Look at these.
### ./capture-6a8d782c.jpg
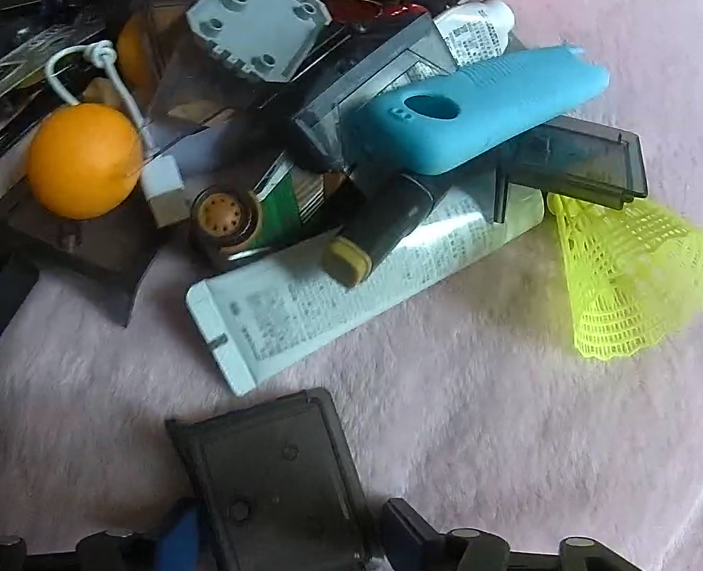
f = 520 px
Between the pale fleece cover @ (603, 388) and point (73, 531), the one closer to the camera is point (73, 531).
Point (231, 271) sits 6.0 inches from the camera.
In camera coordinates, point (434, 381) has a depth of 6.5 inches.
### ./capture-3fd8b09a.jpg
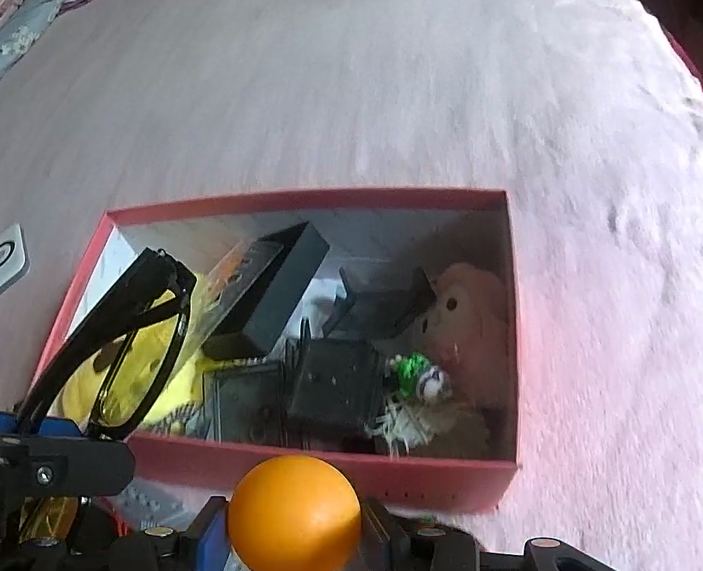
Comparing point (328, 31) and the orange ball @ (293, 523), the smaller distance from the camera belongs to the orange ball @ (293, 523).
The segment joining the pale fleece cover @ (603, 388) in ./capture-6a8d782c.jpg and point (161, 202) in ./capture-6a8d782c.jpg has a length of 6.5 inches.
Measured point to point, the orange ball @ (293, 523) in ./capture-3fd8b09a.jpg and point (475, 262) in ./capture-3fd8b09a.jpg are 9.9 inches apart.
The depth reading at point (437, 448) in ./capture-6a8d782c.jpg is 6.2 inches.
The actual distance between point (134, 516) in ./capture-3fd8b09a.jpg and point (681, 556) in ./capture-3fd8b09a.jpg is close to 13.3 inches.
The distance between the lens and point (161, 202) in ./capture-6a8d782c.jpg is 6.6 inches.
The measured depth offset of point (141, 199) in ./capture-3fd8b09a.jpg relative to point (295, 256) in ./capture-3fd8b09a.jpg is 7.5 inches.
